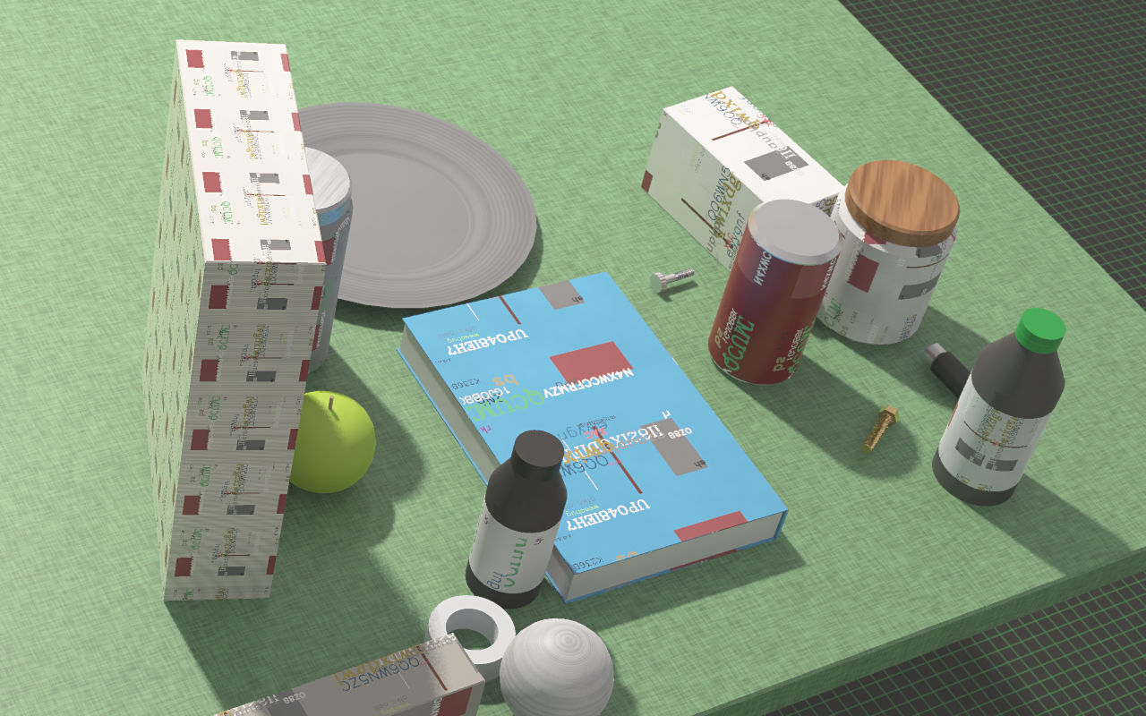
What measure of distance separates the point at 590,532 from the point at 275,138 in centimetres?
33.4

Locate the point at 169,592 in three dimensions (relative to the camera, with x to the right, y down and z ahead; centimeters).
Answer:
(-23.8, 13.8, 134.8)

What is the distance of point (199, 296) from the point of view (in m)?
1.194

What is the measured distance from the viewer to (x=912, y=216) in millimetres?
1591

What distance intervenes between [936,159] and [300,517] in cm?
67.2

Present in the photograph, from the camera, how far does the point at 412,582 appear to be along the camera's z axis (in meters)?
1.403

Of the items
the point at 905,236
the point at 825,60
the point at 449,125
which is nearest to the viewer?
the point at 905,236

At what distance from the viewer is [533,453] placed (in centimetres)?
133.6

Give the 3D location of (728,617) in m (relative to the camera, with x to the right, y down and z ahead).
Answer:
(0.098, 0.163, 1.434)

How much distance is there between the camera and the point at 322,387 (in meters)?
1.509

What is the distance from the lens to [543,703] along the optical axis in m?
1.299

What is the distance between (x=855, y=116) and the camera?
6.091 feet

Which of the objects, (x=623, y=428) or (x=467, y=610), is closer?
(x=467, y=610)

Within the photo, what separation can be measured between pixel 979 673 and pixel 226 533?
59.11 inches

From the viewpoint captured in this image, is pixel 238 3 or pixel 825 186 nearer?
pixel 825 186

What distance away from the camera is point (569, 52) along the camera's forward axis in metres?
1.841

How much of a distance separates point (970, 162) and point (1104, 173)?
1650mm
